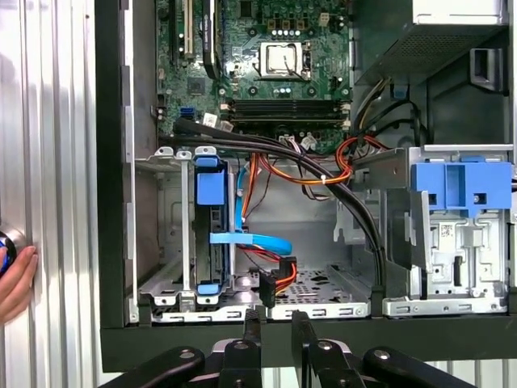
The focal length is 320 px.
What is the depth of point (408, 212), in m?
0.26
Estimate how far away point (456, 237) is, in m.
0.27
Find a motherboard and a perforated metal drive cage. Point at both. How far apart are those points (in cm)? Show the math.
Motherboard: at (266, 48), depth ≈ 39.7 cm
Perforated metal drive cage: at (323, 291), depth ≈ 32.0 cm
Offset in the image plane ≈ 28.6 cm
Depth offset = 39.7 - 32.0 = 7.7 cm
Distance = sqrt(offset in the image plane^2 + depth offset^2) = sqrt(28.6^2 + 7.7^2) = 29.6 cm
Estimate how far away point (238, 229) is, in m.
0.33
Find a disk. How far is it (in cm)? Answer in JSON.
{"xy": [209, 235], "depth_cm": 26.7}
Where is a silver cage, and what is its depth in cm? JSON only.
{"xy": [476, 272], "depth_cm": 26.7}
